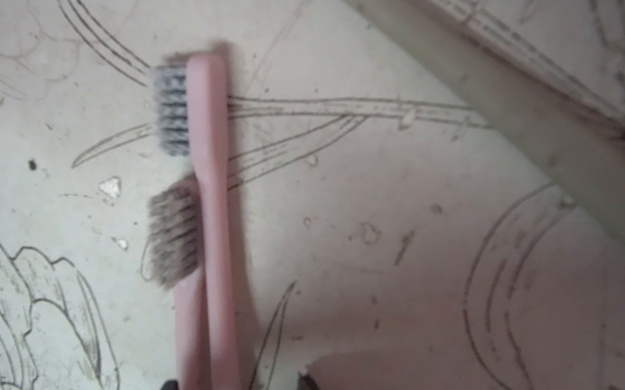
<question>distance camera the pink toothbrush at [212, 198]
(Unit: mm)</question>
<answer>Roughly 86 mm from the viewpoint.</answer>
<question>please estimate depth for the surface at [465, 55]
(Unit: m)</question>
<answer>Approximately 0.076 m.</answer>
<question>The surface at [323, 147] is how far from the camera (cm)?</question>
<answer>I'd estimate 8.7 cm.</answer>
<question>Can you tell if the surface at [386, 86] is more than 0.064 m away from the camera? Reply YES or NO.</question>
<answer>YES</answer>
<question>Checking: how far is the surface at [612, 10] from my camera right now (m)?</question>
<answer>It's about 0.077 m away.</answer>
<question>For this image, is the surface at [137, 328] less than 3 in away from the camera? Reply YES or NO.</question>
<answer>NO</answer>
